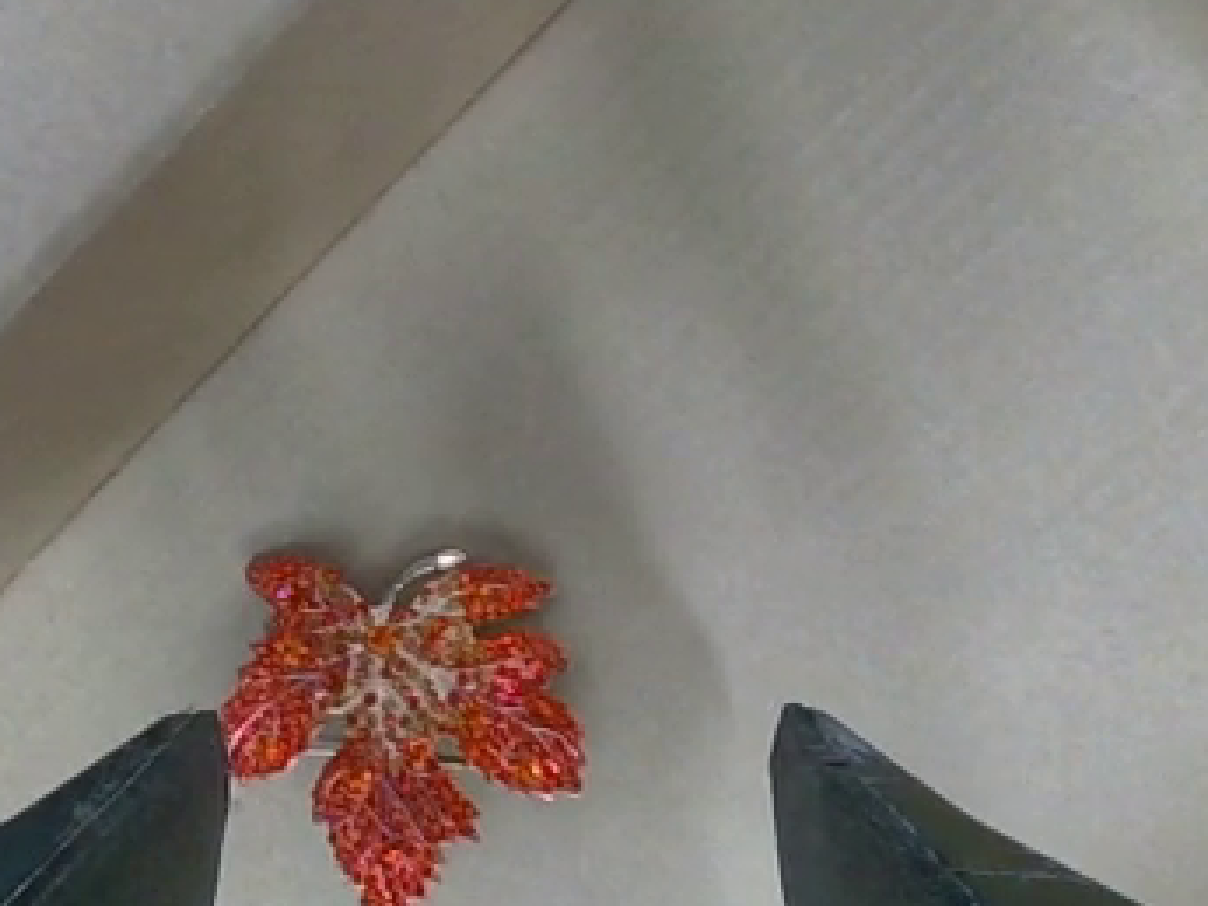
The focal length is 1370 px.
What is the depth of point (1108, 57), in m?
0.152
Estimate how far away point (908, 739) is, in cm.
17.4
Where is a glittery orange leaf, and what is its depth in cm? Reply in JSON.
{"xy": [407, 673], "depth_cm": 16.8}
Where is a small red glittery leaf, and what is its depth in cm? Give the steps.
Location: (390, 806)
Opposite edges: (327, 762), (439, 863)
Size in the image = √((439 − 327)² + (863 − 762)²) = 151 px
Real size ≈ 1.9 cm
Distance = focal length × real size ÷ size in the image = 1370 × 1.9 ÷ 151 = 17.2 cm
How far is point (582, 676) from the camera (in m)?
0.174
